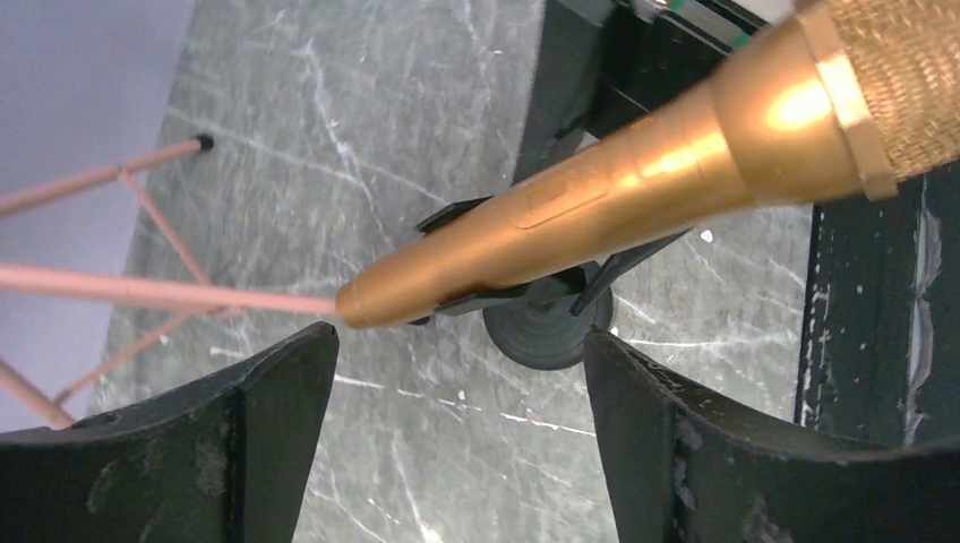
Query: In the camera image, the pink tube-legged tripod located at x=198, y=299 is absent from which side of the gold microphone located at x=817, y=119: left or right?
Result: right
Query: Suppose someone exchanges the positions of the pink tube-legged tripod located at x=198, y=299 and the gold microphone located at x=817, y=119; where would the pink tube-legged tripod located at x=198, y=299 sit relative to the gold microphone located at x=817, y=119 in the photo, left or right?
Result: right
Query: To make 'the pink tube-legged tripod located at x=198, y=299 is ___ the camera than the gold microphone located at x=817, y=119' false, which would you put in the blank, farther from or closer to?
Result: closer to
